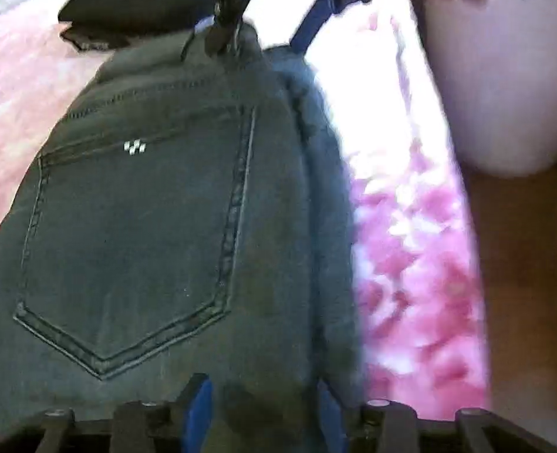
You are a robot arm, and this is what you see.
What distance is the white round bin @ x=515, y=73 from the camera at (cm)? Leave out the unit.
65

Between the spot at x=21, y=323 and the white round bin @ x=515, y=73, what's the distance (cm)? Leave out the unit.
78

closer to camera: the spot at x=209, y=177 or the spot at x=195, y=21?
spot at x=209, y=177

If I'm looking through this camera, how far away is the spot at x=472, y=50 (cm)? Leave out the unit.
66

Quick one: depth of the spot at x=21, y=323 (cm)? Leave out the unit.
19

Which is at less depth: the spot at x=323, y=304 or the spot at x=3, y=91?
spot at x=323, y=304

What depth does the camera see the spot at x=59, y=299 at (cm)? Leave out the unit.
20

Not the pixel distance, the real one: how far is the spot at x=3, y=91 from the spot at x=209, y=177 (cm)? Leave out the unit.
43

